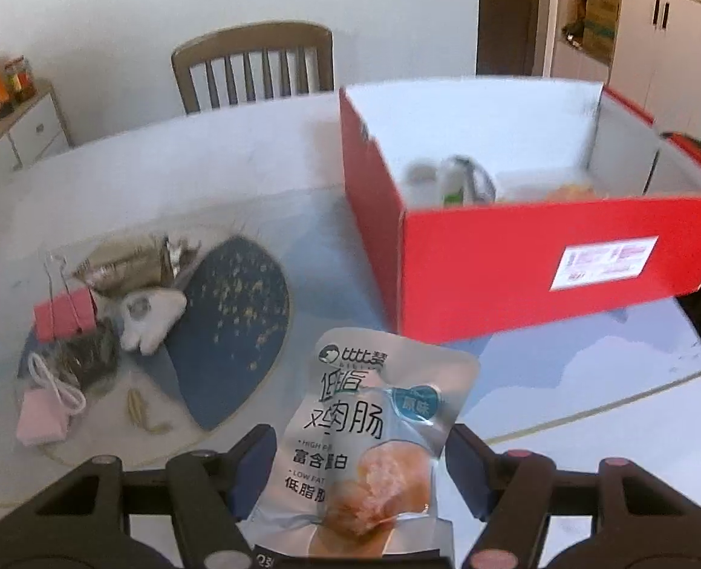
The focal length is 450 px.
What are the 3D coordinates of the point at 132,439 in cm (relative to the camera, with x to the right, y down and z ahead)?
(-14.1, 9.6, 25.3)

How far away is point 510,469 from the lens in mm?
84

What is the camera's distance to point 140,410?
268 millimetres

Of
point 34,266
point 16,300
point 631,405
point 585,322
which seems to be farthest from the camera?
point 34,266

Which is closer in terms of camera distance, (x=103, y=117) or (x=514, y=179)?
(x=514, y=179)

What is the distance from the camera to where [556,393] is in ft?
0.845

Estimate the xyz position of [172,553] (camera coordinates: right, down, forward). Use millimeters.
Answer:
(-98, 142, 197)

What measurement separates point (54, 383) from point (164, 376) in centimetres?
8.5

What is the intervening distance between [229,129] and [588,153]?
45.6 centimetres

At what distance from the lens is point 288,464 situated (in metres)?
0.128

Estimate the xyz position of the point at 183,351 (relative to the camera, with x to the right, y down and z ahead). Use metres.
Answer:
(-0.119, 0.046, 0.304)

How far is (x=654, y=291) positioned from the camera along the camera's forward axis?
0.294 metres

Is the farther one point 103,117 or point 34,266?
point 103,117

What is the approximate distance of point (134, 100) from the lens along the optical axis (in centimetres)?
115.8

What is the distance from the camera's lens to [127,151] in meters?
0.579

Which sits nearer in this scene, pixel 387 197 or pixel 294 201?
pixel 387 197

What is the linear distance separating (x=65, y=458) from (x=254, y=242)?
0.777 ft

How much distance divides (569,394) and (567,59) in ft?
9.707

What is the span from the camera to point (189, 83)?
1.132 m

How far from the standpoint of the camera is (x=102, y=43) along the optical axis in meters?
1.011

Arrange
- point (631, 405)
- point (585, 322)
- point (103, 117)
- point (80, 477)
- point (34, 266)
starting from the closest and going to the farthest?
1. point (80, 477)
2. point (631, 405)
3. point (585, 322)
4. point (34, 266)
5. point (103, 117)

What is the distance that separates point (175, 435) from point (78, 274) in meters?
0.155

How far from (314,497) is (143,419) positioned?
0.194 m
